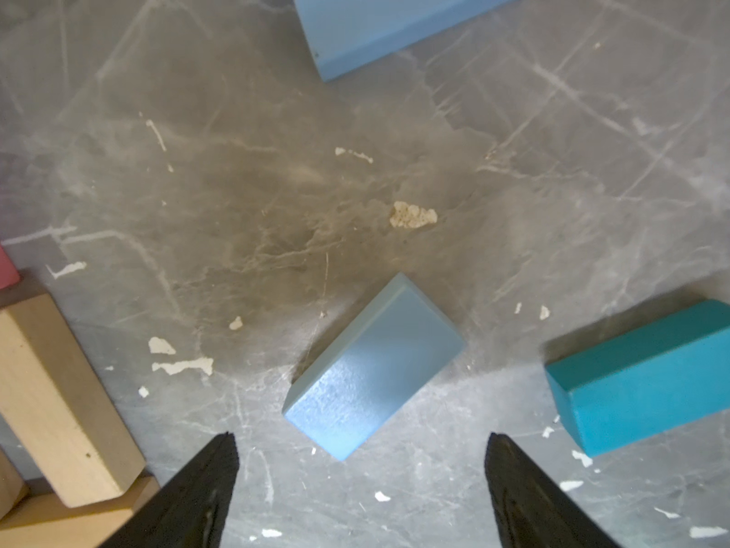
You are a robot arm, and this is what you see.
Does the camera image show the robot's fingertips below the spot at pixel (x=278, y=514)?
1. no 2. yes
1
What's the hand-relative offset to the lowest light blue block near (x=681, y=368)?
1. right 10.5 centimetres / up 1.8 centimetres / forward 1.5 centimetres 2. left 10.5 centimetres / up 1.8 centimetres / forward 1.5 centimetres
1
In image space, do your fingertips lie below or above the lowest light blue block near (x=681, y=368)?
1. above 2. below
2
